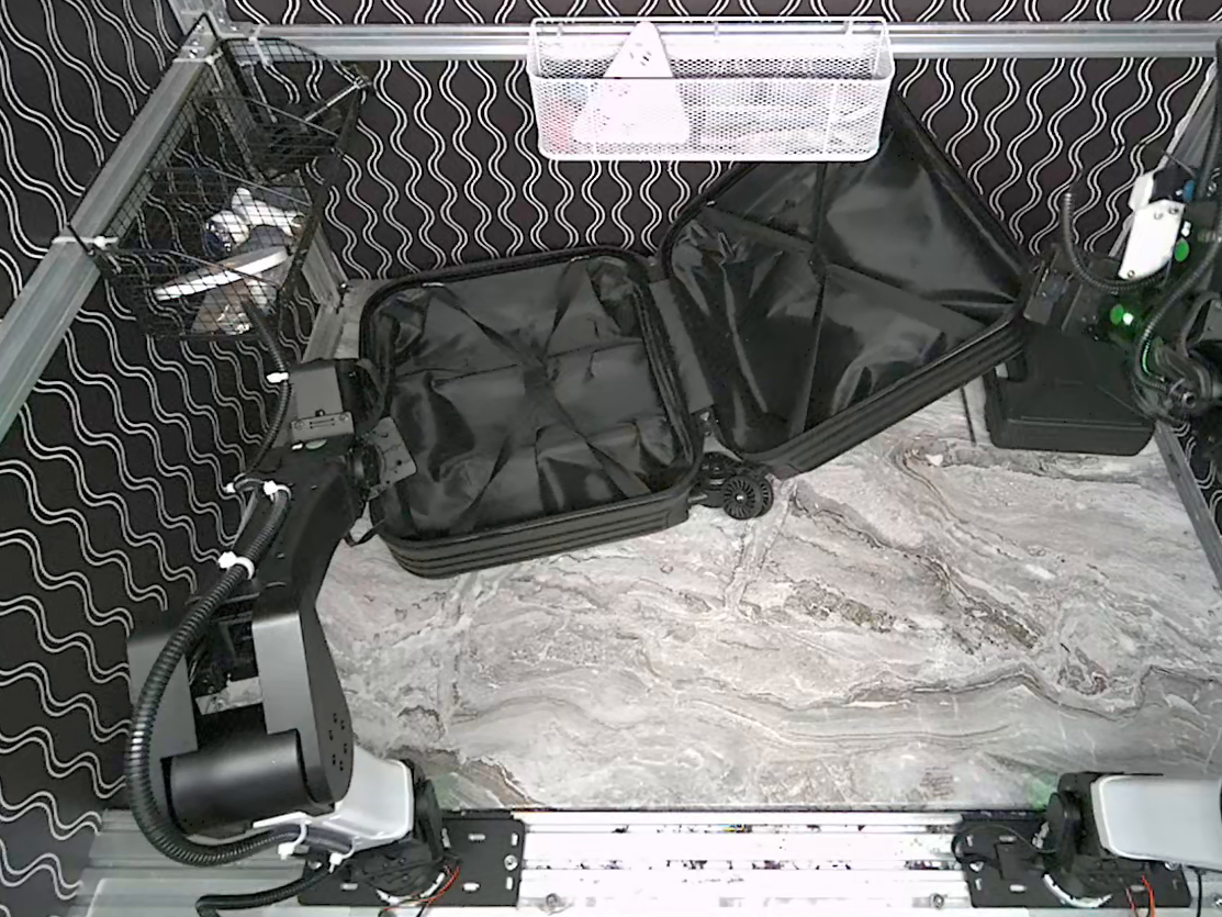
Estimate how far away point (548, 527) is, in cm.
86.9
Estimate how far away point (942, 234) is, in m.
0.931
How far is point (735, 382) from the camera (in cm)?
102.3
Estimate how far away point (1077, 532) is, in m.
0.971
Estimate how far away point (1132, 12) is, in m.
0.946
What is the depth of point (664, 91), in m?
0.905
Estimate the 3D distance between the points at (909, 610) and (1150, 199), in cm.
49.7
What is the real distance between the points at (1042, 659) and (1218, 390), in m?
0.481
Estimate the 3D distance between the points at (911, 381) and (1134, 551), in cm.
38.7
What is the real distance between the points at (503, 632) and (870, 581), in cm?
41.6
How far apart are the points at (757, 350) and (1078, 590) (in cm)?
46.5
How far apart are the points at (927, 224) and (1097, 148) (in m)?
0.323
